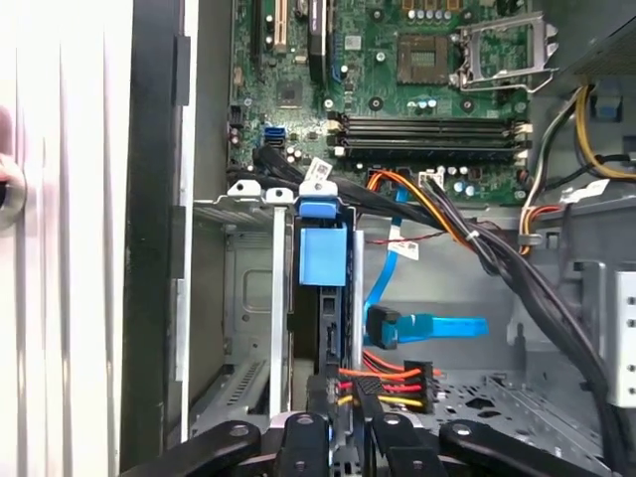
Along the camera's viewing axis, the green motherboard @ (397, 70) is 32.7 centimeters out.
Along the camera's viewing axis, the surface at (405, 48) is 32.7 centimeters out.
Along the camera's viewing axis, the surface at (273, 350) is 18.7 centimeters out.
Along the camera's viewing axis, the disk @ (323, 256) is 18.3 centimeters out.
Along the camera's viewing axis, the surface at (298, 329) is 18.8 centimeters out.
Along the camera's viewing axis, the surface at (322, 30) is 26.0 centimeters out.
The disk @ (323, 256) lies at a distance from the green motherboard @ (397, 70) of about 21.8 centimeters.
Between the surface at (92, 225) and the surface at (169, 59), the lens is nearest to the surface at (169, 59).
